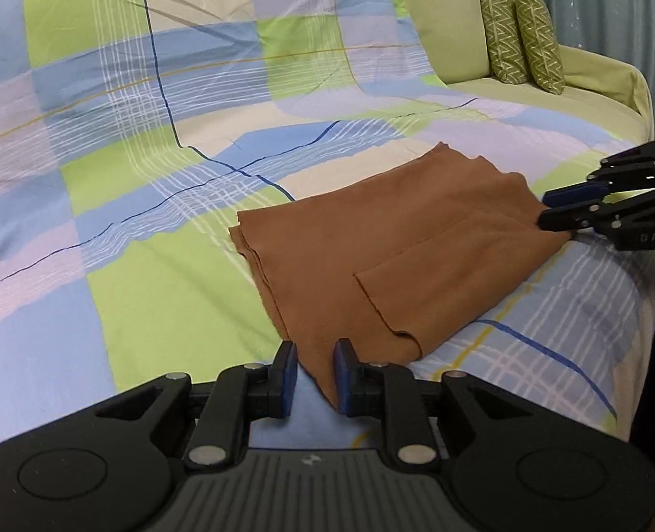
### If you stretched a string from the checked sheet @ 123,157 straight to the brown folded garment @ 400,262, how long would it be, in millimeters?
414 mm

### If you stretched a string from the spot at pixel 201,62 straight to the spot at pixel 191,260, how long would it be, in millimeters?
378 mm

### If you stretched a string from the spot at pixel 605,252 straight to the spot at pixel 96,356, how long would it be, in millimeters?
315 mm

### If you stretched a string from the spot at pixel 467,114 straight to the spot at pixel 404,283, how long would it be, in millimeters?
367 mm

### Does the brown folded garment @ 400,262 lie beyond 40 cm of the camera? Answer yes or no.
no

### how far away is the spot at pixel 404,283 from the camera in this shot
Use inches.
6.9 in

